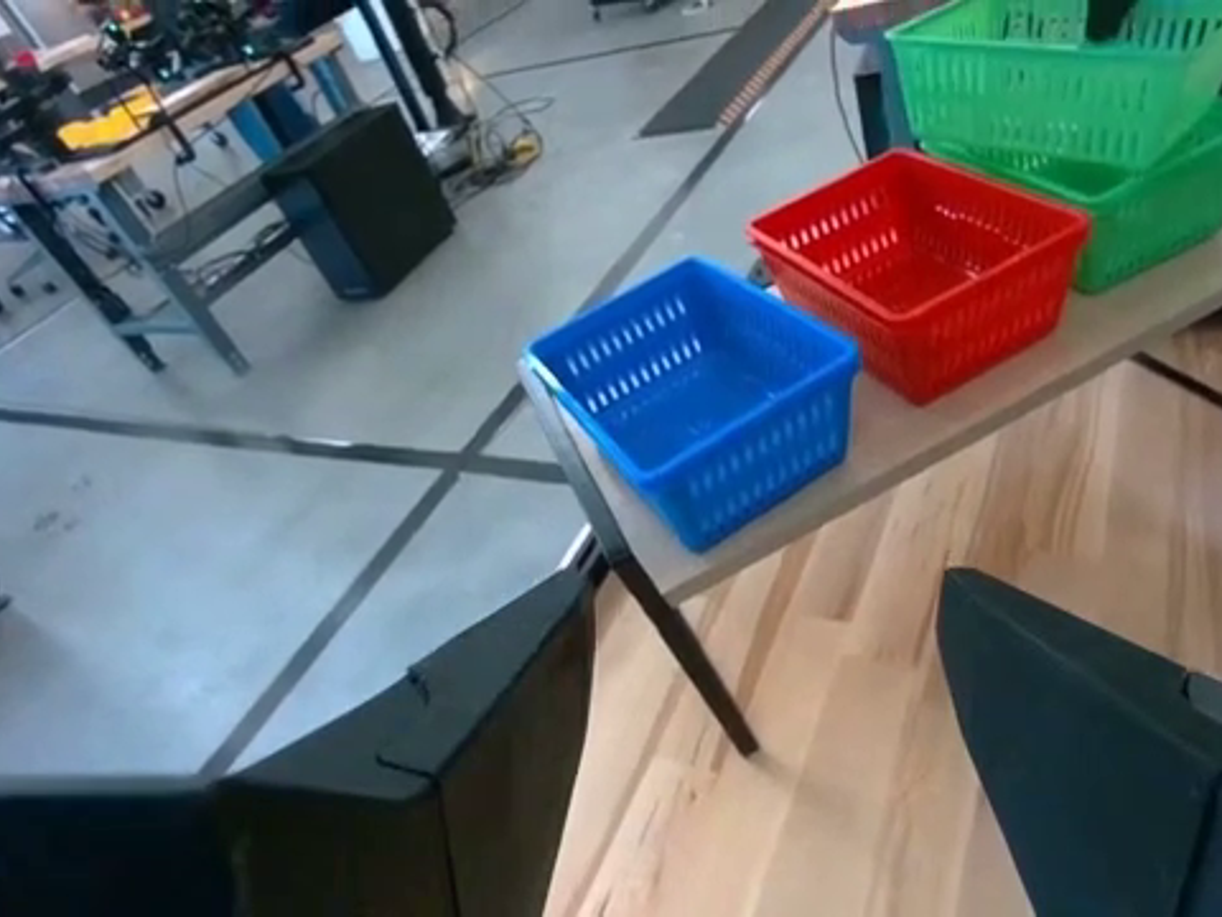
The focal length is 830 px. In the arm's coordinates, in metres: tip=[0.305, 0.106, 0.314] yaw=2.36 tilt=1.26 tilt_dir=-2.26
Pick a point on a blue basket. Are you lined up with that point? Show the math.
Blue basket: pixel (703, 378)
Going straight down, the gripper lands: below the picture
Offset right in the picture ≈ -0.058 m
Offset up in the picture ≈ 0.321 m
Picture right, in the arm's axes = (cos(yaw), sin(yaw)) = (cos(2.36), sin(2.36)) = (-0.710, 0.704)
Picture up, in the arm's axes = (-sin(yaw), cos(yaw)) = (-0.704, -0.710)
Move = offset right × picture right + offset up × picture up = -0.058 × (-0.710, 0.704) + 0.321 × (-0.704, -0.710) = (-0.185, -0.269) m
Goal = tip + move = (0.305, 0.106) + (-0.185, -0.269) = (0.120, -0.163) m
Distance to move = √((-0.185)² + (-0.269)²) = 0.326 m
Lined up (within 0.02 m)? 0.326 ≥ 0.02, so no
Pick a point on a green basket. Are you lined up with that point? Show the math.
Green basket: pixel (1019, 90)
Going straight down, the gripper lands: below the picture
Offset right in the picture ≈ 0.136 m
Offset up in the picture ≈ 0.372 m
Picture right, in the arm's axes = (cos(yaw), sin(yaw)) = (cos(2.36), sin(2.36)) = (-0.710, 0.704)
Picture up, in the arm's axes = (-sin(yaw), cos(yaw)) = (-0.704, -0.710)
Move = offset right × picture right + offset up × picture up = 0.136 × (-0.710, 0.704) + 0.372 × (-0.704, -0.710) = (-0.358, -0.168) m
Goal = tip + move = (0.305, 0.106) + (-0.358, -0.168) = (-0.053, -0.062) m
Distance to move = √((-0.358)² + (-0.168)²) = 0.395 m
Lined up (within 0.02 m)? 0.395 ≥ 0.02, so no
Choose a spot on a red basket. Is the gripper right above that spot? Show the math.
Red basket: pixel (917, 253)
Going straight down, the gripper lands: below the picture
Offset right in the picture ≈ 0.079 m
Offset up in the picture ≈ 0.399 m
Picture right, in the arm's axes = (cos(yaw), sin(yaw)) = (cos(2.36), sin(2.36)) = (-0.710, 0.704)
Picture up, in the arm's axes = (-sin(yaw), cos(yaw)) = (-0.704, -0.710)
Move = offset right × picture right + offset up × picture up = 0.079 × (-0.710, 0.704) + 0.399 × (-0.704, -0.710) = (-0.337, -0.228) m
Goal = tip + move = (0.305, 0.106) + (-0.337, -0.228) = (-0.032, -0.122) m
Distance to move = √((-0.337)² + (-0.228)²) = 0.407 m
Lined up (within 0.02 m)? 0.407 ≥ 0.02, so no
